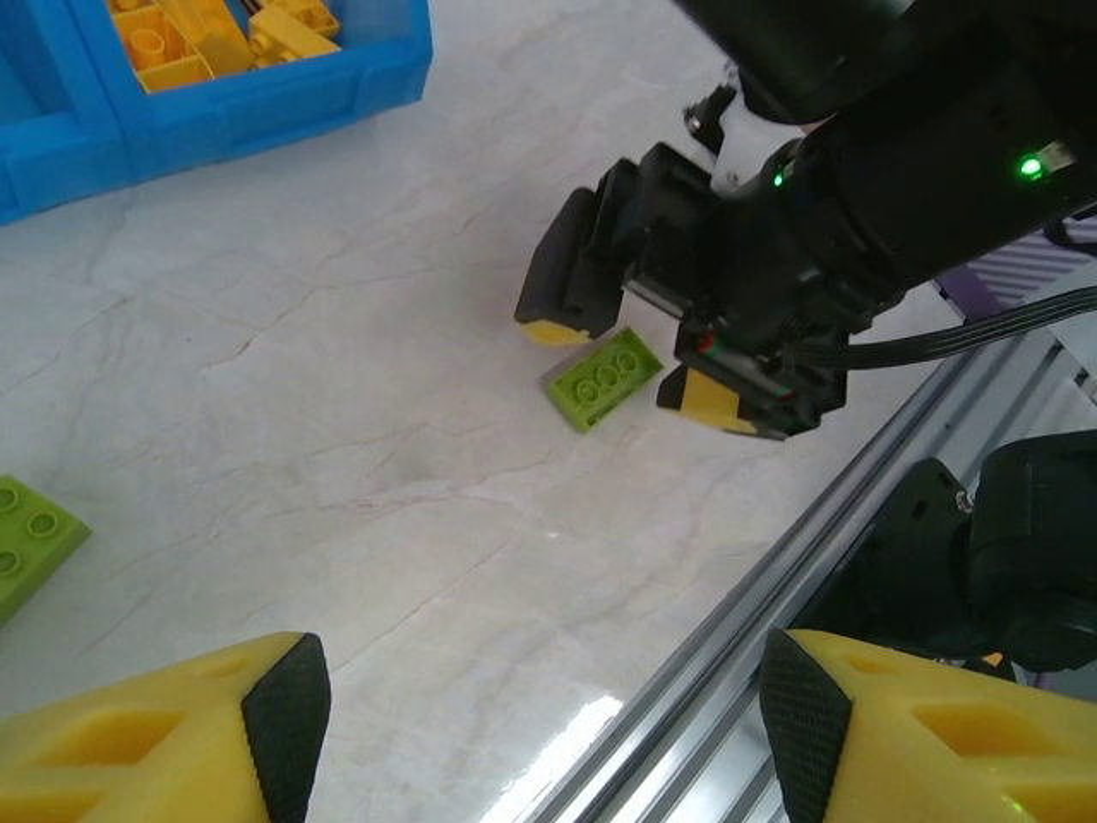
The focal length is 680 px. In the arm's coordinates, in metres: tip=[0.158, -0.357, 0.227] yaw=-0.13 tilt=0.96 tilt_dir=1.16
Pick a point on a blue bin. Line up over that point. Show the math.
Blue bin: at (211, 120)
Going straight down, the gripper lands at: (348, 712)
Gap right in the image ≈ -0.092 m
Gap up in the image ≈ 0.232 m
Image right, in the arm's axes = (cos(yaw), sin(yaw)) = (cos(-0.13), sin(-0.13)) = (0.992, -0.130)
Image up, in the arm's axes = (-sin(yaw), cos(yaw)) = (0.130, 0.992)
Move = gap right × image right + gap up × image up = -0.092 × (0.992, -0.130) + 0.232 × (0.130, 0.992) = (-0.061, 0.242) m
Goal = tip + move = (0.158, -0.357) + (-0.061, 0.242) = (0.097, -0.115) m
Length of the move = √((-0.061)² + 0.242²) = 0.250 m
Lined up before the move (within 0.02 m)? 0.250 ≥ 0.02, so no
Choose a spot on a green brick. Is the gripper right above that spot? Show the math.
Green brick: at (614, 372)
Going straight down, the gripper lands at: (348, 712)
Gap right in the image ≈ 0.116 m
Gap up in the image ≈ 0.166 m
Image right, in the arm's axes = (cos(yaw), sin(yaw)) = (cos(-0.13), sin(-0.13)) = (0.992, -0.130)
Image up, in the arm's axes = (-sin(yaw), cos(yaw)) = (0.130, 0.992)
Move = gap right × image right + gap up × image up = 0.116 × (0.992, -0.130) + 0.166 × (0.130, 0.992) = (0.137, 0.150) m
Goal = tip + move = (0.158, -0.357) + (0.137, 0.150) = (0.295, -0.207) m
Length of the move = √(0.137² + 0.150²) = 0.203 m
Lined up (within 0.02 m)? 0.203 ≥ 0.02, so no
